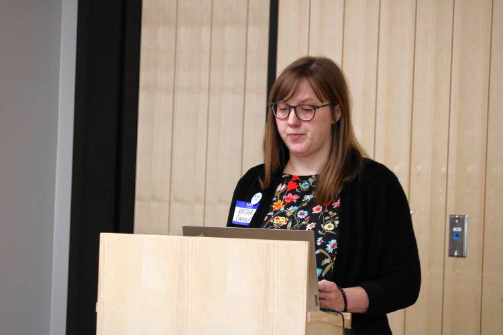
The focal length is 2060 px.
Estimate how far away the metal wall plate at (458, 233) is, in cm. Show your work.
Endpoints: (458, 214), (457, 257)
Actual size ≈ 12.6 cm
Size in the image = √((458 − 457)² + (257 − 214)²) = 43 px
Depth = focal length × actual size / size in the image = 2060 × 12.6 / 43 = 603.6 cm
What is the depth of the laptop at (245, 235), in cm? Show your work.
Endpoints: (182, 226), (318, 304)
Actual size ≈ 37.9 cm
Size in the image = √((318 − 182)² + (304 − 226)²) = 157 px
Depth = focal length × actual size / size in the image = 2060 × 37.9 / 157 = 497.3 cm
